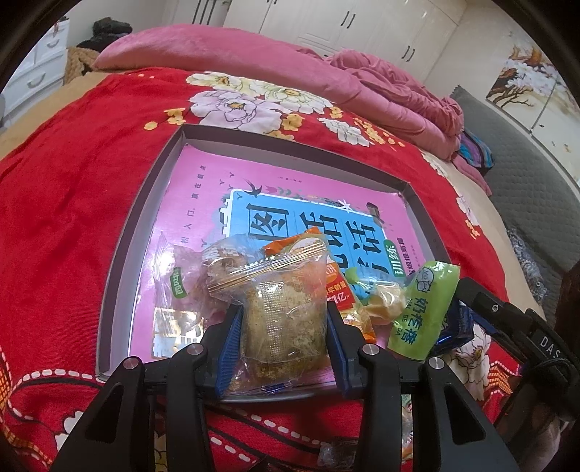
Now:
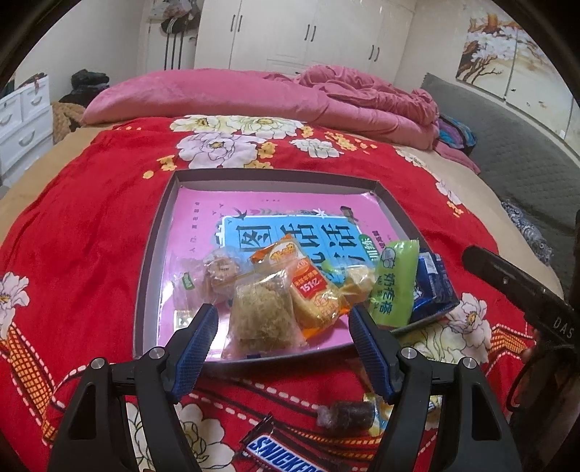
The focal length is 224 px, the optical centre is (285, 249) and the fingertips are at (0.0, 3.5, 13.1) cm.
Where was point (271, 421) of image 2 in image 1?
[267, 459]
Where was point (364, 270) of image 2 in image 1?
[396, 289]
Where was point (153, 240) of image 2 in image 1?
[140, 205]
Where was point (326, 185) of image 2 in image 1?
[354, 175]
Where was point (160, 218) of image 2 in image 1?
[153, 178]
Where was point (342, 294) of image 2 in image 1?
[368, 316]
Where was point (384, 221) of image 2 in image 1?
[410, 228]
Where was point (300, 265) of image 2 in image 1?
[328, 272]
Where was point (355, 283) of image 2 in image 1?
[385, 305]
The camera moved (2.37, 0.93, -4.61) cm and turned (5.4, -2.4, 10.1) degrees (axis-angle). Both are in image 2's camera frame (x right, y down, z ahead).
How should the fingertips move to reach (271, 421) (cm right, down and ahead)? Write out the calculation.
Same point in image 1: (267, 459)
Lens distortion: too large to triangulate
Estimated depth ≈ 11.4 cm
Right of the camera ≈ -0.9 cm
Down from the camera ≈ 11.1 cm
Offset = (right, down, depth) - fingertips = (-0.9, 11.1, 11.4) - (0.0, 3.5, 13.1) = (-0.9, 7.6, -1.7) cm
Is that point where the fingertips would close? no
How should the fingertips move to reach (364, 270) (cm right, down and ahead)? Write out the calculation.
Same point in image 1: (396, 289)
Lens distortion: too large to triangulate
Estimated depth ≈ 18.9 cm
Right of the camera ≈ 7.0 cm
Down from the camera ≈ 1.9 cm
Offset = (right, down, depth) - fingertips = (7.0, 1.9, 18.9) - (0.0, 3.5, 13.1) = (7.0, -1.6, 5.8) cm
Is that point where the fingertips would close? no
